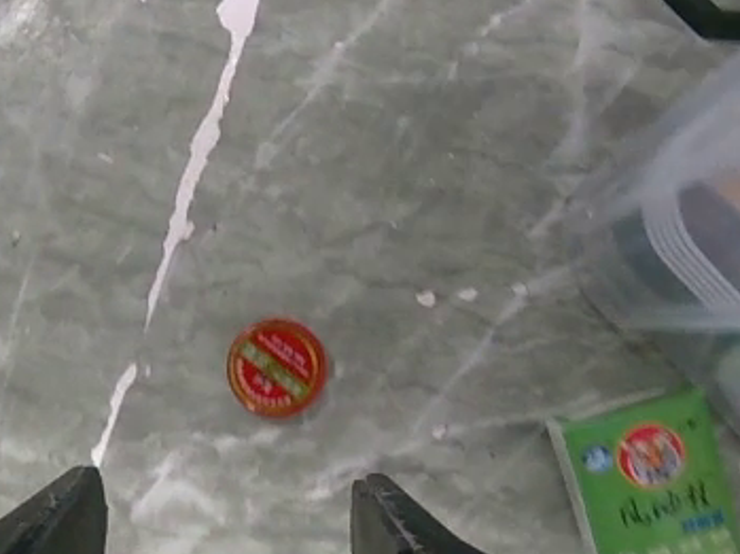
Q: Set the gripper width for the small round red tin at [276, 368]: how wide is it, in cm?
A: 2.6 cm.
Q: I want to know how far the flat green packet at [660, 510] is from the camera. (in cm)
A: 19.6 cm.
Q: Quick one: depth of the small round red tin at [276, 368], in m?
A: 0.217 m.
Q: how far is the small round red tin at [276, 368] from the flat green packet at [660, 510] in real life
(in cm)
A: 9.9 cm.
